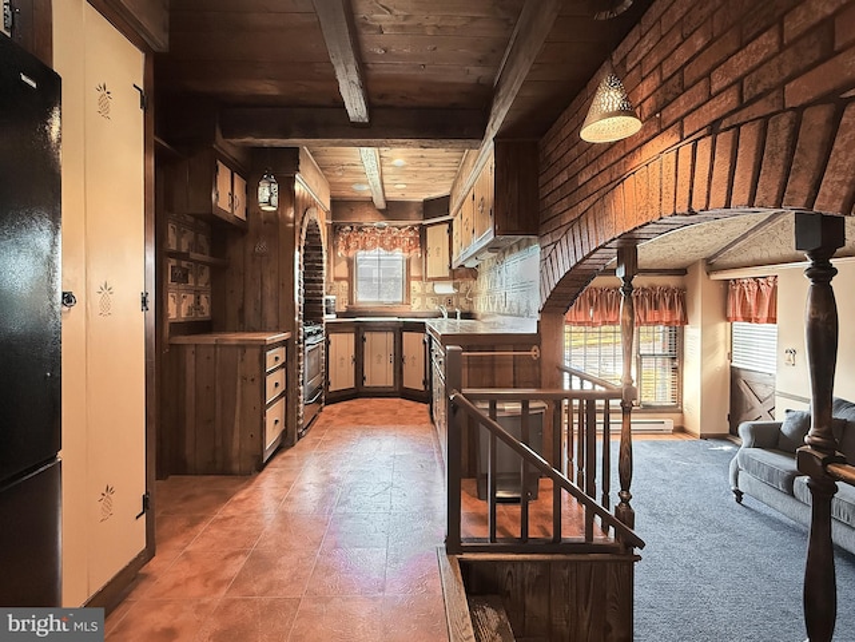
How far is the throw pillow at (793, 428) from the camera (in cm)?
397.5
